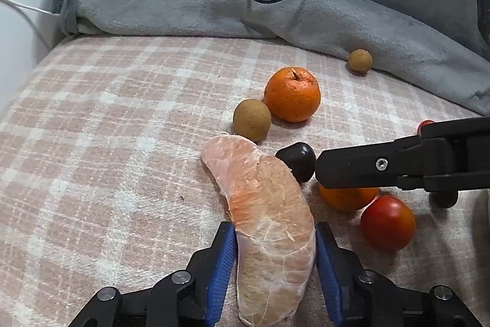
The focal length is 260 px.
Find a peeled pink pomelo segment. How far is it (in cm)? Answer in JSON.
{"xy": [271, 215], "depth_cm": 11.5}
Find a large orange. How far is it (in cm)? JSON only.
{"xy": [292, 95], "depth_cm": 16.6}
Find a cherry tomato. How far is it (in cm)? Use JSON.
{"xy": [387, 221], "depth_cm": 12.5}
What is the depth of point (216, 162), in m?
0.14
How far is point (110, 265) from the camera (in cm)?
9.7
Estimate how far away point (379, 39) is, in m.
0.24
